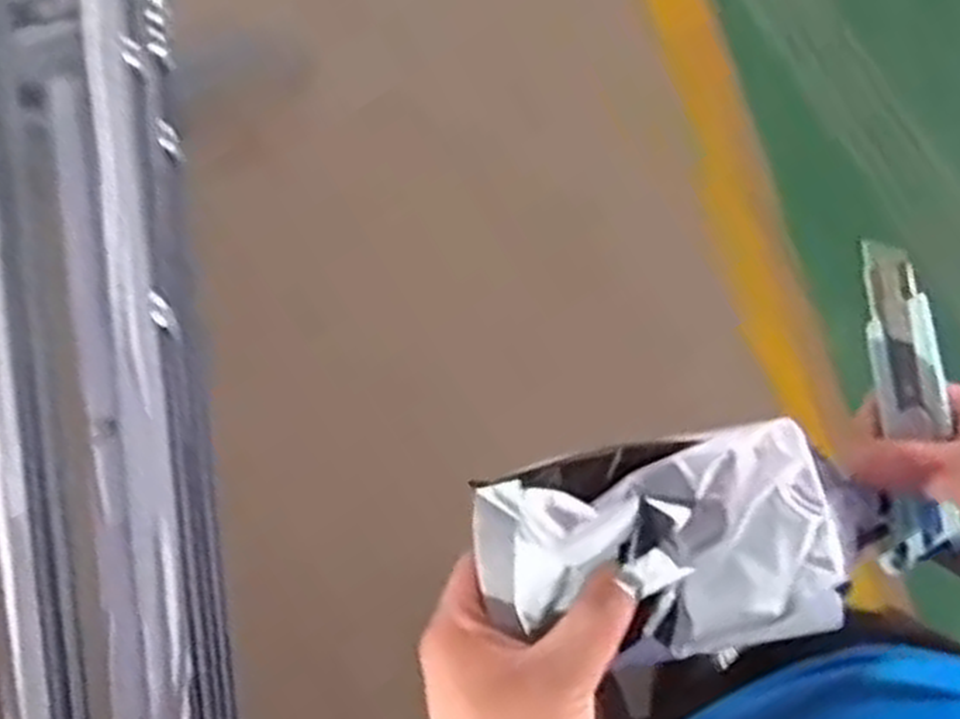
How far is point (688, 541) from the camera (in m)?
0.382
